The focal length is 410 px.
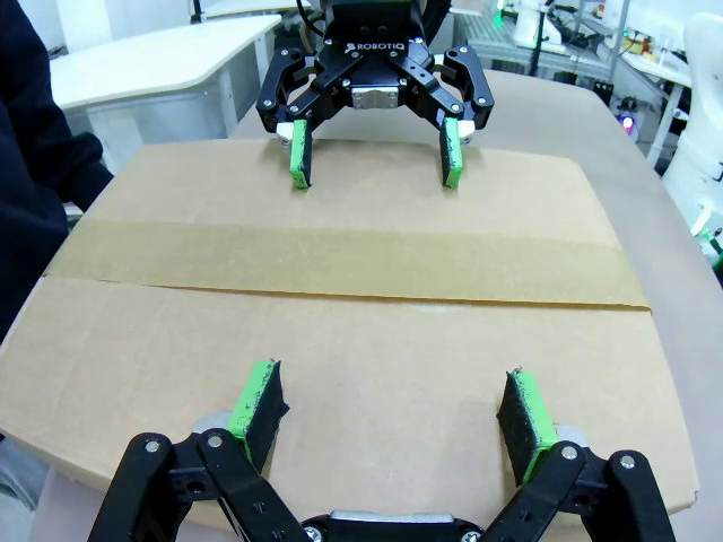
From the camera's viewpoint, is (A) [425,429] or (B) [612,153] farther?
(B) [612,153]

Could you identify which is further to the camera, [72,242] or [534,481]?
[72,242]

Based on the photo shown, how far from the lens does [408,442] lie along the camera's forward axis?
134mm

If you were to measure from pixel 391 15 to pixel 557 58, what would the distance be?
140.3 centimetres

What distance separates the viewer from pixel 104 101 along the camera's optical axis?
0.71 m

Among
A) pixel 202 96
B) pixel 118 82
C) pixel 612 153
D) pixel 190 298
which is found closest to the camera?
pixel 190 298

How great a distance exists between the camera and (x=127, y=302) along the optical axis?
0.18 metres

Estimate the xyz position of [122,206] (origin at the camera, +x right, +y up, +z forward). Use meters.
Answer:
(-0.166, 0.049, 0.248)

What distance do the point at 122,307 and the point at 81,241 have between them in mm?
88

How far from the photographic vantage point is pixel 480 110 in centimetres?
23.8

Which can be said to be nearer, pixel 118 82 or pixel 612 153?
pixel 612 153

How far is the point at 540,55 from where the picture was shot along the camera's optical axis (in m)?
1.27

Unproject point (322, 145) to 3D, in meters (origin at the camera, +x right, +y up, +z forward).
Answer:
(-0.028, 0.096, 0.286)

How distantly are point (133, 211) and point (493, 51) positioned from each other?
1.45 m

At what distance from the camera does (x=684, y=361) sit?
267 millimetres

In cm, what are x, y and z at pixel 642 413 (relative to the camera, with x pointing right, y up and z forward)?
(11.3, -5.5, 13.1)

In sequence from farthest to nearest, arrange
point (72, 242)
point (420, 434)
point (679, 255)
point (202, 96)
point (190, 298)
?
point (202, 96)
point (679, 255)
point (72, 242)
point (190, 298)
point (420, 434)

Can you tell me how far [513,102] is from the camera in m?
0.57

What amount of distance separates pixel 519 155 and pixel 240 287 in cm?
21.7

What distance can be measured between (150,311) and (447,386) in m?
0.14

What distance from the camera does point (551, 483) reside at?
0.08 metres

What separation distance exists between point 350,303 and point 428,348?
4.3cm

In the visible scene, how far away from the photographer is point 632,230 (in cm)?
37.6
